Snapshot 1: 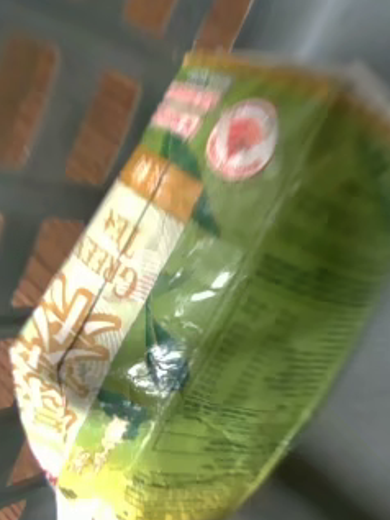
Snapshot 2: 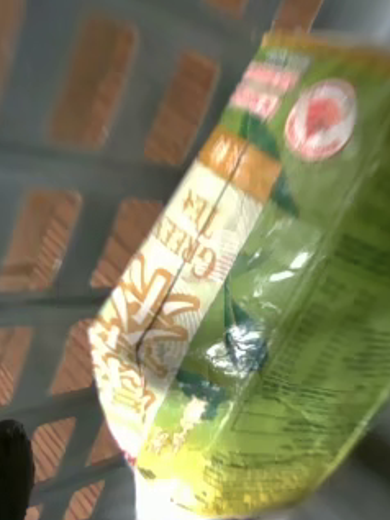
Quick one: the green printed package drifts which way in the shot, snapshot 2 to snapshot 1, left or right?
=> Left.
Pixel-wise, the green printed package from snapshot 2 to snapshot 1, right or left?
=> Left.
